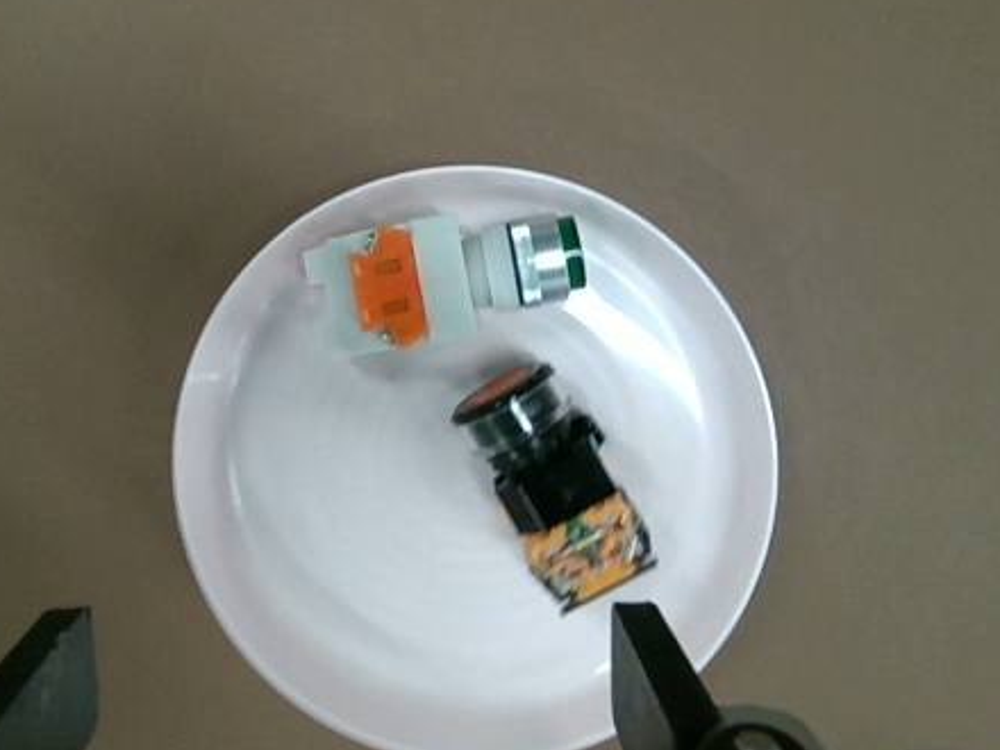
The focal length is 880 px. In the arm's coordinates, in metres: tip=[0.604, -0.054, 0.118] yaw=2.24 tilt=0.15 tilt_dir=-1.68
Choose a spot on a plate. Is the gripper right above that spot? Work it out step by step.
Plate: at (339, 546)
Going straight down, the gripper lands at: (412, 477)
Gap right in the image ≈ -0.024 m
Gap up in the image ≈ -0.023 m
Image right, in the arm's axes = (cos(yaw), sin(yaw)) = (cos(2.24), sin(2.24)) = (-0.620, 0.784)
Image up, in the arm's axes = (-sin(yaw), cos(yaw)) = (-0.784, -0.620)
Move = gap right × image right + gap up × image up = -0.024 × (-0.620, 0.784) + (-0.023) × (-0.784, -0.620) = (0.033, -0.005) m
New position = tip + move = (0.604, -0.054) + (0.033, -0.005) = (0.637, -0.059) m
Distance to move = √(0.033² + (-0.005)²) = 0.033 m
Lined up (within 0.02 m)? 0.033 ≥ 0.02, so no
